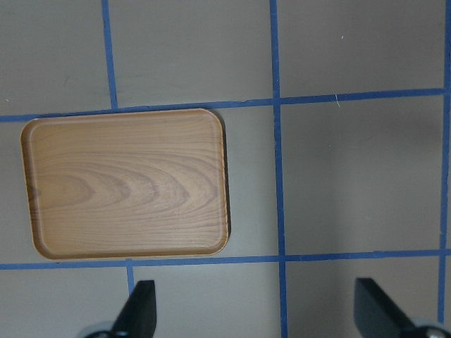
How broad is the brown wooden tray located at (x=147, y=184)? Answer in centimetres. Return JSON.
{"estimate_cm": 22.3}
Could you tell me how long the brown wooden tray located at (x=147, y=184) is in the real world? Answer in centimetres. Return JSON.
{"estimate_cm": 31.5}
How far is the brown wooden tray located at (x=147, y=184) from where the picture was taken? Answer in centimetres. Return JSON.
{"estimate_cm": 50.4}
